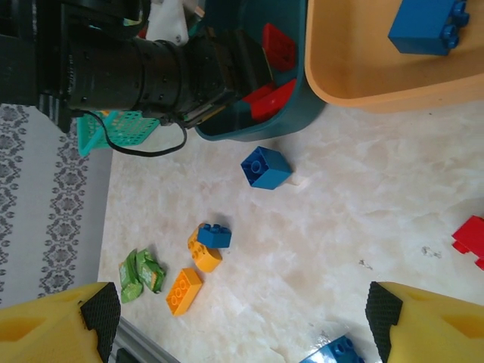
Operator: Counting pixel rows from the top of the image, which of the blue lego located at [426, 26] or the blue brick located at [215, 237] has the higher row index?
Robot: the blue brick
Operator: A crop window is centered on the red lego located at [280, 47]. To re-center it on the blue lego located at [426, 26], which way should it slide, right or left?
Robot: right
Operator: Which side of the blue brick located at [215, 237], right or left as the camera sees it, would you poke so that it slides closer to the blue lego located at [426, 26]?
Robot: left
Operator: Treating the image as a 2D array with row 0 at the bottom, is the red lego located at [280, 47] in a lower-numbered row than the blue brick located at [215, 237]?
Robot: no
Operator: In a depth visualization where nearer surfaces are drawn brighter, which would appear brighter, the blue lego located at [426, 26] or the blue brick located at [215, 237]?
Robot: the blue lego
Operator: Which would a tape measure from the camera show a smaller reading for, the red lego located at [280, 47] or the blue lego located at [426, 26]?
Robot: the blue lego
